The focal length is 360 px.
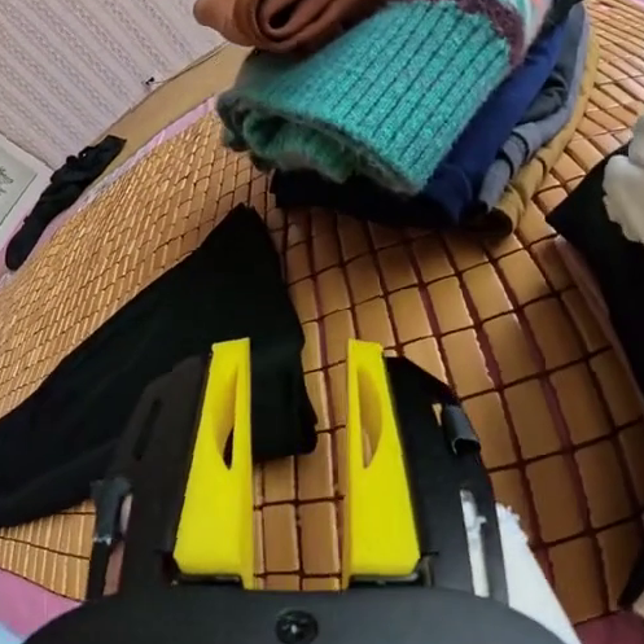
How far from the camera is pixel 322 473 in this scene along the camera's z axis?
20.3 centimetres

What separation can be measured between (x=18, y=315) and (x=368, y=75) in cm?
89.9

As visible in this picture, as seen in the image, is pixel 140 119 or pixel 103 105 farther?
pixel 103 105

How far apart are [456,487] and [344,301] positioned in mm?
202

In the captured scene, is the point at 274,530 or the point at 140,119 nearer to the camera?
the point at 274,530

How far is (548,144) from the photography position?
0.228 metres

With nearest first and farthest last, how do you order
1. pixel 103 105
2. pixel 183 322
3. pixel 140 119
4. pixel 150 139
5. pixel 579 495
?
pixel 579 495
pixel 183 322
pixel 150 139
pixel 140 119
pixel 103 105

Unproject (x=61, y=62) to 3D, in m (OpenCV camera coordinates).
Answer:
(-1.215, -1.271, 1.212)

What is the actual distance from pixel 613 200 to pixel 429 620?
0.145 metres

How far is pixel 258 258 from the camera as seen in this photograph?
33.0 centimetres

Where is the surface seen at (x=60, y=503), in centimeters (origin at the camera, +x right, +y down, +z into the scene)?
(-26.6, 18.2, 28.2)

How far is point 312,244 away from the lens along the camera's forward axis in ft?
1.027

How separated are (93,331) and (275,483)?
1.255 feet

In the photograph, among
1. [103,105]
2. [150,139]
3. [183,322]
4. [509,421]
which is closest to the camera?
[509,421]

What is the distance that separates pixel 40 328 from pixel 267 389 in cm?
59.2

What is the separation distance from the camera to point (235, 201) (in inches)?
16.87

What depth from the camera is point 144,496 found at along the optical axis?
6.4 cm

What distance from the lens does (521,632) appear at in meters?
0.039

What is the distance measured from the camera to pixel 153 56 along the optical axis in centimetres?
132.6

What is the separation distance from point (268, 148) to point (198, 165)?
40.1 centimetres

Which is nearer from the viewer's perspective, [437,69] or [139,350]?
[437,69]

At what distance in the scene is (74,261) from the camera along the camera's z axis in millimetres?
639

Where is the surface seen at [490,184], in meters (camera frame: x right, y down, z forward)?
(0.100, -0.082, 0.197)
